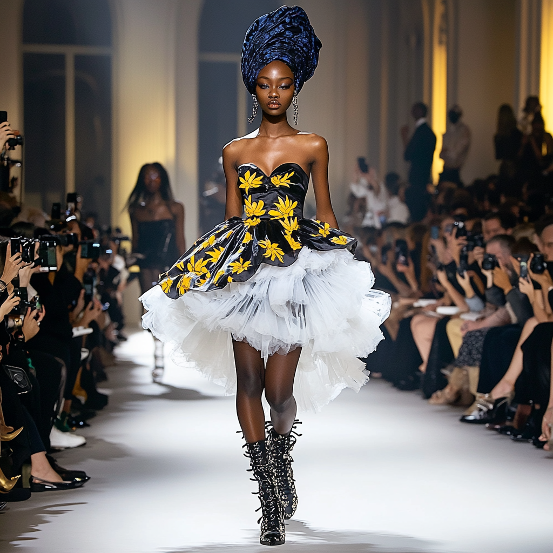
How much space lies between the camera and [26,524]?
6520 mm

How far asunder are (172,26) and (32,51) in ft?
5.65

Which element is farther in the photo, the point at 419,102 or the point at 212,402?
the point at 419,102

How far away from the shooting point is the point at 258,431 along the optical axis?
242 inches

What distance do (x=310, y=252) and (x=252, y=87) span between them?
682 millimetres

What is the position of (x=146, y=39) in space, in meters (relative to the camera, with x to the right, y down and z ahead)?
(-1.49, -2.71, 23.31)

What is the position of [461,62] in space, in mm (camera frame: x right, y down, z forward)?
(1826, -2108, 20125)

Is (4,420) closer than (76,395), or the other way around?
(4,420)

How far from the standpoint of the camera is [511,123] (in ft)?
52.5

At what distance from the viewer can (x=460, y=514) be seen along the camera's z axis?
6762 mm

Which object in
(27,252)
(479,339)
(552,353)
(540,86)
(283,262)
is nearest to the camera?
(283,262)

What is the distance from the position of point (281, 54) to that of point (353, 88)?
730 inches

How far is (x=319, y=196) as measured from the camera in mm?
6539

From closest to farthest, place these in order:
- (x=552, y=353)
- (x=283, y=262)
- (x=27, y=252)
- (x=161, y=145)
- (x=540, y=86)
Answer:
(x=283, y=262) < (x=27, y=252) < (x=552, y=353) < (x=540, y=86) < (x=161, y=145)

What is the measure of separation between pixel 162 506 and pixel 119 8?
54.9 ft

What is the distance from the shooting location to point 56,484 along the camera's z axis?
292 inches

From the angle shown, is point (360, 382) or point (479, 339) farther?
point (479, 339)

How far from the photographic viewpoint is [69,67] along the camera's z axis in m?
23.9

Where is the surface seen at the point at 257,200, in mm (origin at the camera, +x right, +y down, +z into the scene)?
(-58, -235, 6309)

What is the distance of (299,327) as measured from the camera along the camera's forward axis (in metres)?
5.96

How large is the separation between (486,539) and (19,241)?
1990mm

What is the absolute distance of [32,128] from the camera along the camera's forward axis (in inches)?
945

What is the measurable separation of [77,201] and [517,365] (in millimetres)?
3332
